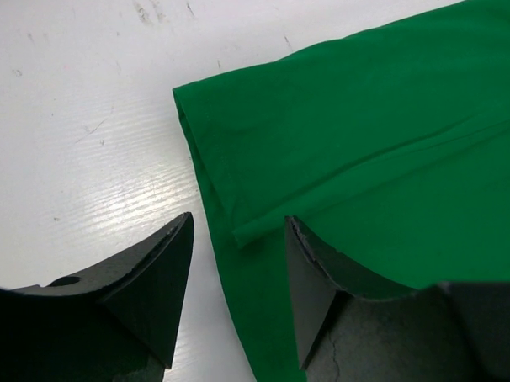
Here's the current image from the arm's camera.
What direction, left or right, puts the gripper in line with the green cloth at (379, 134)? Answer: right
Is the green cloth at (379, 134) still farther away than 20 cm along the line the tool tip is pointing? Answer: No
